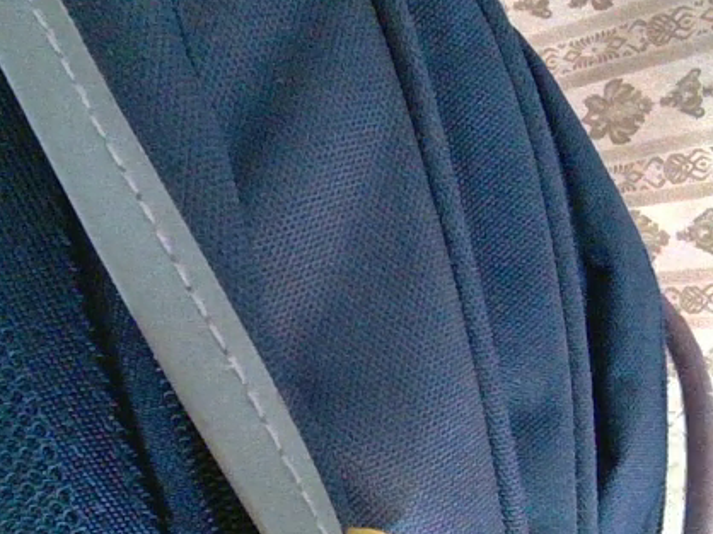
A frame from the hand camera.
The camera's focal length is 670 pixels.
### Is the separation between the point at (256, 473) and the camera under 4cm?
no

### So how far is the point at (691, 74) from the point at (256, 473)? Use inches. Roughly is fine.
about 30in

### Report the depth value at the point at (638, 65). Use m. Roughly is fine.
about 0.72m

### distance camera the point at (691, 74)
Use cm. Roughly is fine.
about 70cm

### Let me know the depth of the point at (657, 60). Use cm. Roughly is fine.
about 71cm

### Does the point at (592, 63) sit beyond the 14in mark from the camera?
yes

